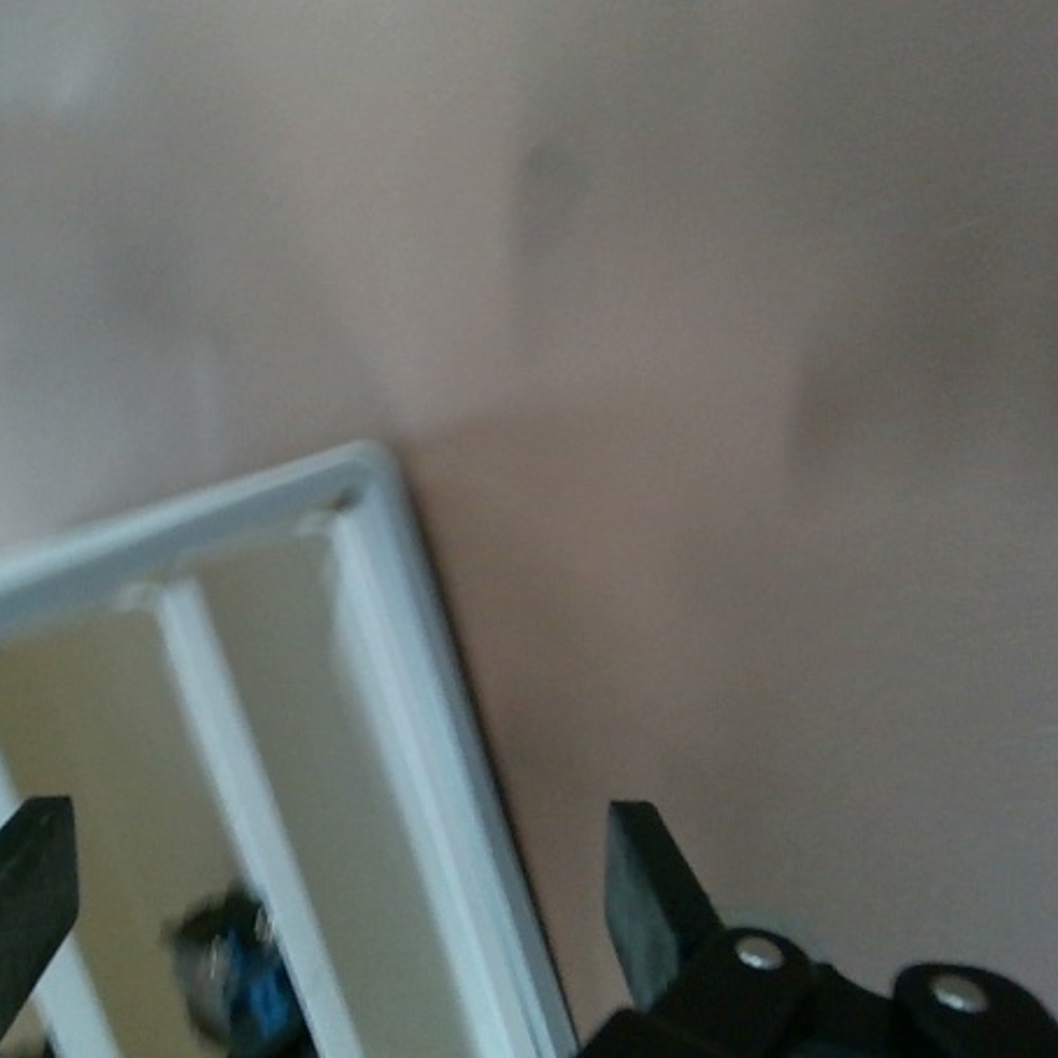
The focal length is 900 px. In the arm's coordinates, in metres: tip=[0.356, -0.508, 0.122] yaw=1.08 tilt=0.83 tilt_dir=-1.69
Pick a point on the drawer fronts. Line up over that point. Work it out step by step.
Drawer fronts: pixel (342, 710)
Where the gripper would land: (691, 611)
Error right in the picture ≈ -0.121 m
Error up in the picture ≈ -0.074 m
Picture right, in the arm's axes = (cos(yaw), sin(yaw)) = (cos(1.08), sin(1.08)) = (0.471, 0.882)
Picture up, in the arm's axes = (-sin(yaw), cos(yaw)) = (-0.882, 0.471)
Move = error right × picture right + error up × picture up = -0.121 × (0.471, 0.882) + (-0.074) × (-0.882, 0.471) = (0.008, -0.142) m
Goal = tip + move = (0.356, -0.508) + (0.008, -0.142) = (0.364, -0.650) m
Distance to move = √(0.008² + (-0.142)²) = 0.142 m
Lined up already (within 0.02 m)? 0.142 ≥ 0.02, so no
